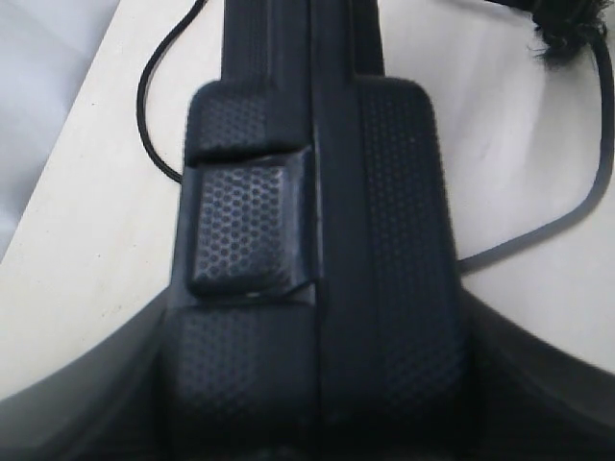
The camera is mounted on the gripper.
**Question:** Checking: how far is the surface at (x=112, y=51) from my camera right now?
**Answer:** Depth: 49 centimeters.

**Question:** Checking: how far is the surface at (x=15, y=366) from my camera right now?
**Answer:** Depth: 39 centimeters.

**Question:** Checking: how far is the surface at (x=117, y=253) from my camera right now?
**Answer:** Depth: 39 centimeters.

**Question:** Checking: how far is the surface at (x=452, y=96) from my camera right now?
**Answer:** Depth: 31 centimeters.

